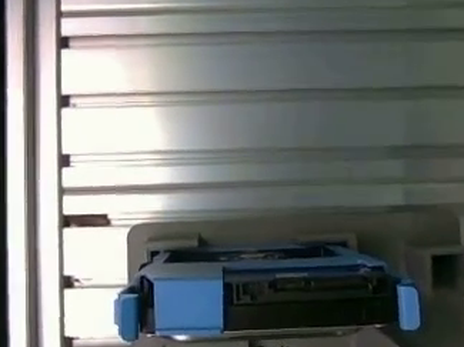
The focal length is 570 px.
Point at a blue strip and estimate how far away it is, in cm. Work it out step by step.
Position in the image: (409, 299)
Endpoints: (407, 283), (410, 330)
Size in pixels = √((410 − 407)² + (330 − 283)²) = 47 px
Real size ≈ 1.7 cm
Depth = focal length × real size ÷ size in pixels = 570 × 1.7 ÷ 47 = 20.6 cm
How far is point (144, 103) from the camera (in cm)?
37.8
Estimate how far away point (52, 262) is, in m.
0.370
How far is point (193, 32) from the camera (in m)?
0.380
